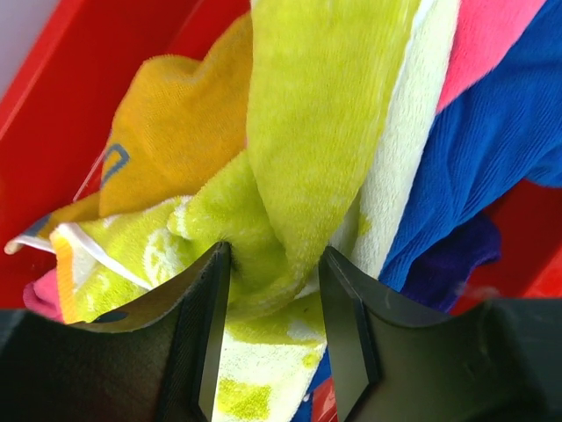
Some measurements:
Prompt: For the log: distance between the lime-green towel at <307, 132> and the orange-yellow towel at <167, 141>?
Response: 10.4 centimetres

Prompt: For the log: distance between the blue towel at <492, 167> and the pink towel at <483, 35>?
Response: 5.5 centimetres

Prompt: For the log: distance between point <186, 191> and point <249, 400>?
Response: 11.7 centimetres

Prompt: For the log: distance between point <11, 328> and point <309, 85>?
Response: 11.7 centimetres

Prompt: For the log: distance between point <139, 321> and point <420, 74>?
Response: 11.4 centimetres

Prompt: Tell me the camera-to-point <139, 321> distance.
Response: 7.1 centimetres

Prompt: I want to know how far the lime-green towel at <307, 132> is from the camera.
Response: 12.7 centimetres

